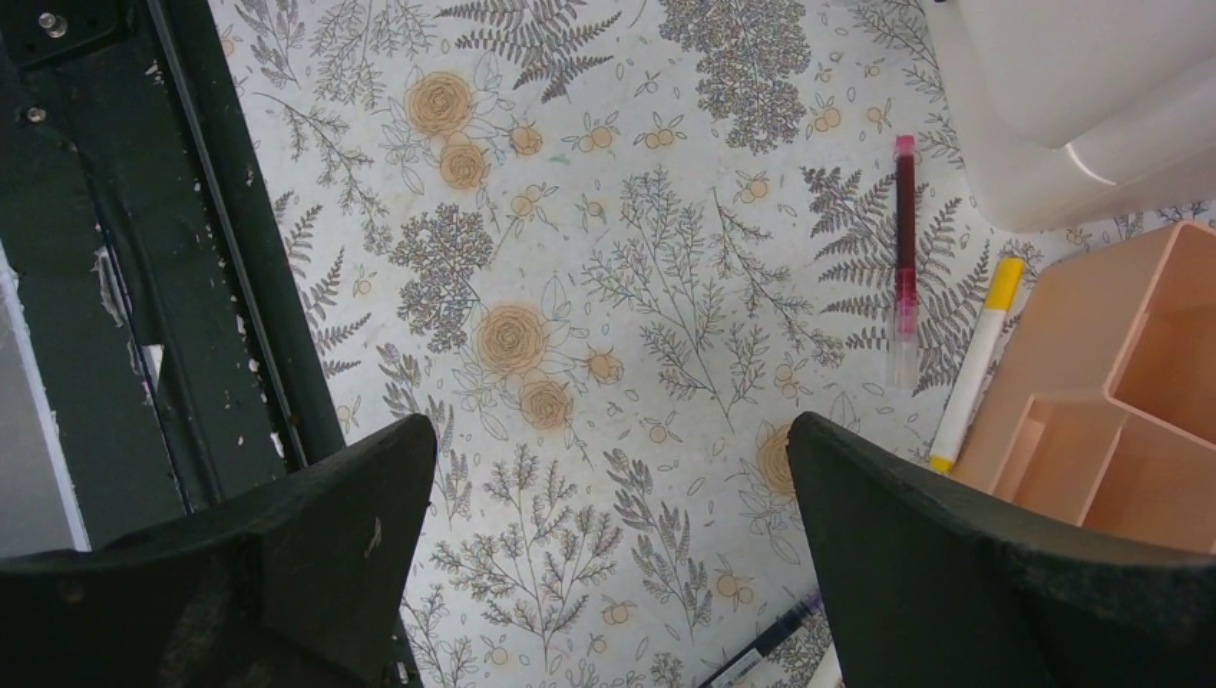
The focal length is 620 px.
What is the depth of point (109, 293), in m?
0.36
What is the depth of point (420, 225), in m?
0.36
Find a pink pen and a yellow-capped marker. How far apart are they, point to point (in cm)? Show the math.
Pink pen: at (905, 344), depth: about 33.5 cm
Yellow-capped marker: at (955, 419), depth: about 33.0 cm
Gap in the image plane: about 4.7 cm
Depth gap = 33.5 - 33.0 = 0.5 cm
Distance = sqrt(gap in the image plane^2 + depth gap^2) = sqrt(4.7^2 + 0.5^2) = 4.7 cm
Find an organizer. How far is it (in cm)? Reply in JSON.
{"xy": [1091, 437], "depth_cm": 28.0}
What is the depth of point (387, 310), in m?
0.35
